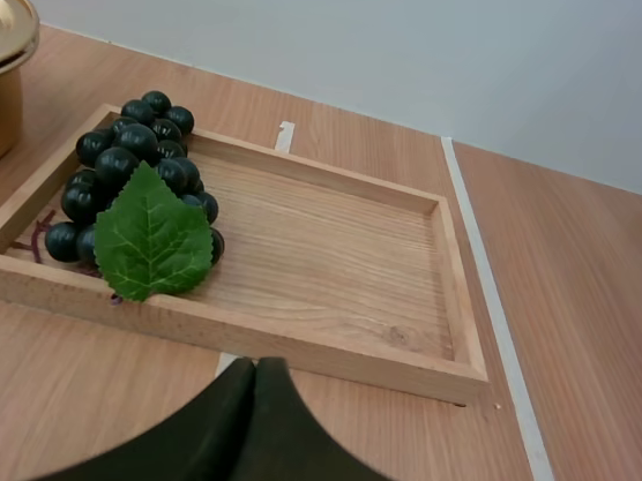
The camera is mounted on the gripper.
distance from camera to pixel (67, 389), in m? ~0.188 meters
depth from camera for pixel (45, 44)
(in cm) ~39.9 centimeters
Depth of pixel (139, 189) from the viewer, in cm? ~19.9 centimeters
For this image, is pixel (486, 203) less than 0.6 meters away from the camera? Yes
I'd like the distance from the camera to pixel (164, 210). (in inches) ~8.1 inches
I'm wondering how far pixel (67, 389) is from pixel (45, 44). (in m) ~0.349 meters
